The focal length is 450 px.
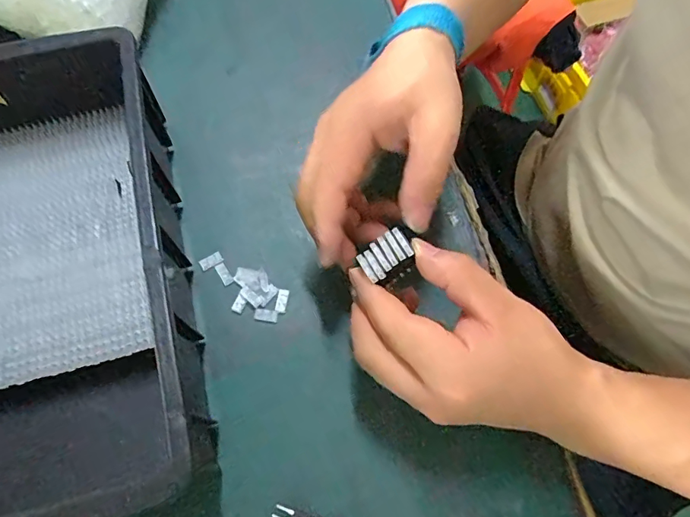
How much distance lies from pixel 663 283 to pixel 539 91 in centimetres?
114.2

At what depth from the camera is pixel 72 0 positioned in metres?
0.360

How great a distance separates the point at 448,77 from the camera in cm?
25.7

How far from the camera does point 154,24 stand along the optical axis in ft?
1.371

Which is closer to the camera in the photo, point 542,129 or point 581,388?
point 581,388

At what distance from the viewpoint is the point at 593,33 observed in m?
1.213

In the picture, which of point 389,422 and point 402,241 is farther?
point 389,422

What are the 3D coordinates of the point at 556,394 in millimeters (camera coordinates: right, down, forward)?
(106, 68, 227)

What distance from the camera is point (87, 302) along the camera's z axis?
11.05 inches

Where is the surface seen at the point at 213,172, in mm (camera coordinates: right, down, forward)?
(-103, -68, 355)

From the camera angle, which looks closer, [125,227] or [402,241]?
[402,241]

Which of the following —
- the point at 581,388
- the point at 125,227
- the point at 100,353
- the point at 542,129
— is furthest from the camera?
the point at 542,129

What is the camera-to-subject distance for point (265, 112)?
0.386 m

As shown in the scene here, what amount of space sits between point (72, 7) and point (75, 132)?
12.1 cm

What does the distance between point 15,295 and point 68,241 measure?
1.74 inches

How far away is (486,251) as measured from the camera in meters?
0.327

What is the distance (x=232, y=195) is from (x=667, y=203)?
294 mm

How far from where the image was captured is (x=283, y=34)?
1.416ft

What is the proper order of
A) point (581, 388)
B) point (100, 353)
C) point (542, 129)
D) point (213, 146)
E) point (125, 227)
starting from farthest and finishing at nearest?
point (542, 129), point (213, 146), point (125, 227), point (100, 353), point (581, 388)

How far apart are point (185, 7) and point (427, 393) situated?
1.374ft

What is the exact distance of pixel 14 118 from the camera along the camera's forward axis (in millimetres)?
326

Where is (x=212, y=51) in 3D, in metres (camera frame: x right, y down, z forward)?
(-0.120, -0.188, 0.411)

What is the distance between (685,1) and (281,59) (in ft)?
0.994
